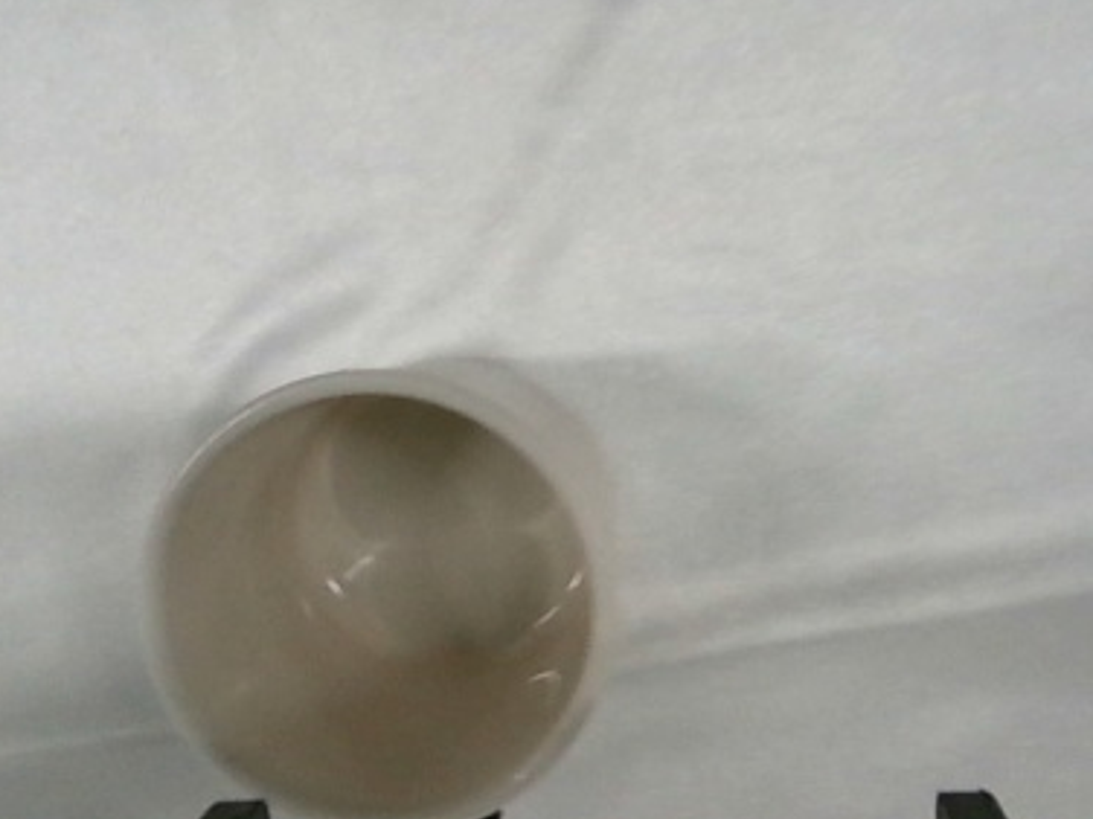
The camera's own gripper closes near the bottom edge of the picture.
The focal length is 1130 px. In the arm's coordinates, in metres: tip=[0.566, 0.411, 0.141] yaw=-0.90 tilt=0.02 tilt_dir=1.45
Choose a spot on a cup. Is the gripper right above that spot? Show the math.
Cup: pixel (382, 550)
Spot straight below the gripper: (648, 568)
Gap right in the picture ~ -0.071 m
Gap up in the picture ~ 0.007 m
Picture right, in the arm's axes = (cos(yaw), sin(yaw)) = (cos(-0.90), sin(-0.90)) = (0.622, -0.783)
Picture up, in the arm's axes = (-sin(yaw), cos(yaw)) = (0.783, 0.622)
Move = gap right * picture right + gap up * picture up = -0.071 * (0.622, -0.783) + 0.007 * (0.783, 0.622) = (-0.039, 0.060) m
Goal = tip + move = (0.566, 0.411) + (-0.039, 0.060) = (0.527, 0.471) m
Distance to move = sqrt((-0.039)**2 + 0.060**2) = 0.072 m
Lined up (within 0.02 m)? 0.072 >= 0.02, so no
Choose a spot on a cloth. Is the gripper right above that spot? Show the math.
Cloth: pixel (1015, 143)
Spot straight below the gripper: (648, 568)
Gap right in the picture ~ 0.099 m
Gap up in the picture ~ 0.113 m
Picture right, in the arm's axes = (cos(yaw), sin(yaw)) = (cos(-0.90), sin(-0.90)) = (0.622, -0.783)
Picture up, in the arm's axes = (-sin(yaw), cos(yaw)) = (0.783, 0.622)
Move = gap right * picture right + gap up * picture up = 0.099 * (0.622, -0.783) + 0.113 * (0.783, 0.622) = (0.150, -0.007) m
Goal = tip + move = (0.566, 0.411) + (0.150, -0.007) = (0.716, 0.404) m
Distance to move = sqrt(0.150**2 + (-0.007)**2) = 0.150 m
Lined up (within 0.02 m)? 0.150 >= 0.02, so no
